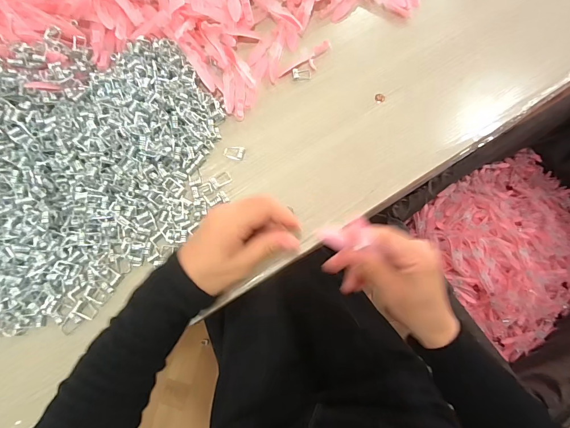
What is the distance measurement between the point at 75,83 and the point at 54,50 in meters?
0.049

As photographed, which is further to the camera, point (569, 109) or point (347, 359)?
point (569, 109)

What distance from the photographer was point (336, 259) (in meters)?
0.316

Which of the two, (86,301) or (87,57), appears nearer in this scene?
(86,301)

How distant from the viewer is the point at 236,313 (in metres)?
0.560

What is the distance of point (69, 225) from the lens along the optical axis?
35.4cm

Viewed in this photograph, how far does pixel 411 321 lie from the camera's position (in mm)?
301

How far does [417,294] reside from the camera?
11.63 inches

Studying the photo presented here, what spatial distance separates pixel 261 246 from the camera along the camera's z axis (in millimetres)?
270

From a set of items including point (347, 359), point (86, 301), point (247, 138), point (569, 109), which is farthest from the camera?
point (569, 109)

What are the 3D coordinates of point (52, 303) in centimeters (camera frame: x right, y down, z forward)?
(-23.7, 9.1, 34.0)

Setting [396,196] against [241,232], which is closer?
[241,232]

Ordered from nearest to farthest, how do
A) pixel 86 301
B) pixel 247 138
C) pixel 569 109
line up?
pixel 86 301, pixel 247 138, pixel 569 109

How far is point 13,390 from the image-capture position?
325 millimetres

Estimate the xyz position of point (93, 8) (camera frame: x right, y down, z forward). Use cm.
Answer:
(-23.1, -24.8, 40.4)

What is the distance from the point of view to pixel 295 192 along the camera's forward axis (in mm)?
378

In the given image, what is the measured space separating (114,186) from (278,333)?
33.5cm

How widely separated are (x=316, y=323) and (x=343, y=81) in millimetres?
365

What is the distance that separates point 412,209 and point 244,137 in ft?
1.545

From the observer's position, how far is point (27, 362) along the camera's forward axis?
0.329m

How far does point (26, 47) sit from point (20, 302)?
0.936 ft

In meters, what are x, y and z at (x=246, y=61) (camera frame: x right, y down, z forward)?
(-0.048, -0.191, 0.418)

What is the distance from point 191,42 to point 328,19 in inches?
7.06
